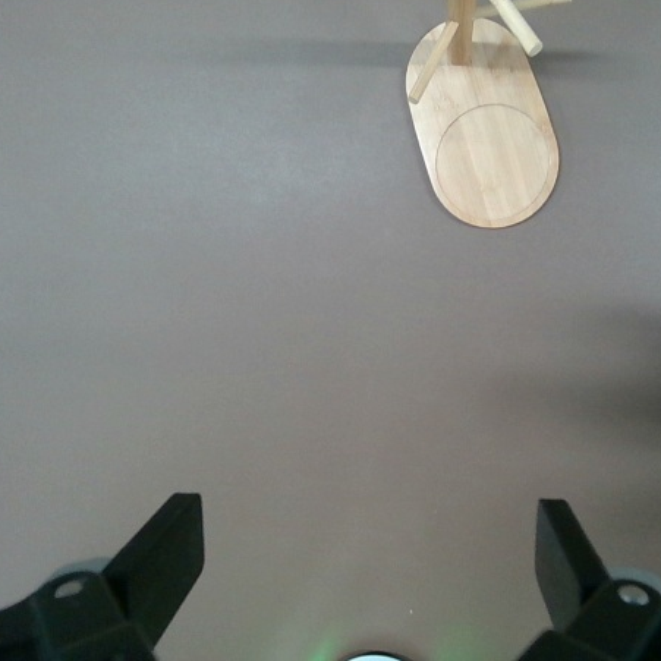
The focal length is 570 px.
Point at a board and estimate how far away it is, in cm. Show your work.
Location: (487, 144)
Edge pixels: (461, 67), (515, 223)
Span in the image = √((515 − 461)² + (223 − 67)²) = 165 px
Physical span ≈ 17.1 cm
Distance from the camera = focal length × physical span ÷ span in the image = 570 × 17.1 ÷ 165 = 59.1 cm
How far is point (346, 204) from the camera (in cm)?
62.7
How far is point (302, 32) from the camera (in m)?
0.602
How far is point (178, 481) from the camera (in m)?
0.693
